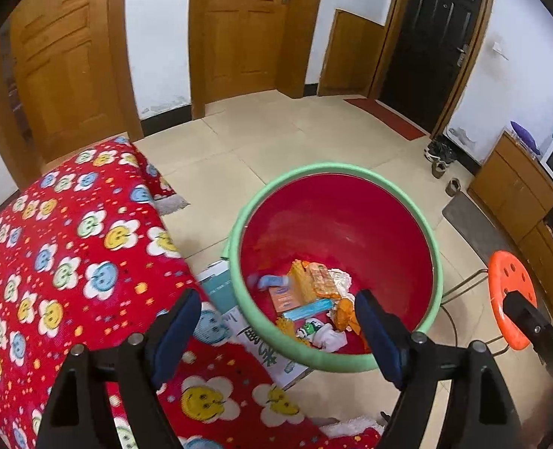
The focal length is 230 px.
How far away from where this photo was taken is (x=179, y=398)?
0.110m

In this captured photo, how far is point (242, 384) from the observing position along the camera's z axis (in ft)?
0.404

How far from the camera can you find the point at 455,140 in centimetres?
154.1

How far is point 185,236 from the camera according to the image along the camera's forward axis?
0.838 m

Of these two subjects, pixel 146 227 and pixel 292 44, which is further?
pixel 292 44

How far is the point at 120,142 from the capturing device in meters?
0.282

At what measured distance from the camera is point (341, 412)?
18.69 inches

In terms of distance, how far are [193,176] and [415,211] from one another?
1004 mm

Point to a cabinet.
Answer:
(514, 192)

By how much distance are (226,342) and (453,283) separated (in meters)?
1.087

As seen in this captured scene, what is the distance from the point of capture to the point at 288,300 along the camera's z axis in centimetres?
39.0

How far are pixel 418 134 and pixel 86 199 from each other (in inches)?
91.81

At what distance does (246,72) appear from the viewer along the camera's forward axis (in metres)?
1.556

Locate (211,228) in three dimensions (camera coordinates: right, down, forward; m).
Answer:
(-0.254, 0.014, 0.874)

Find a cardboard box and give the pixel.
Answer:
[260,353]

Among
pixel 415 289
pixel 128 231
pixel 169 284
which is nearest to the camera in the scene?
pixel 169 284

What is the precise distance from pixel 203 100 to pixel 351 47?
143.8 cm

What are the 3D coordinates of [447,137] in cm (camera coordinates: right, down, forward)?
(158.9, -82.5, 159.7)

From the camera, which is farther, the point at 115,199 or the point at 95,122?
the point at 95,122

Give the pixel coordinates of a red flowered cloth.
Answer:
(76, 252)
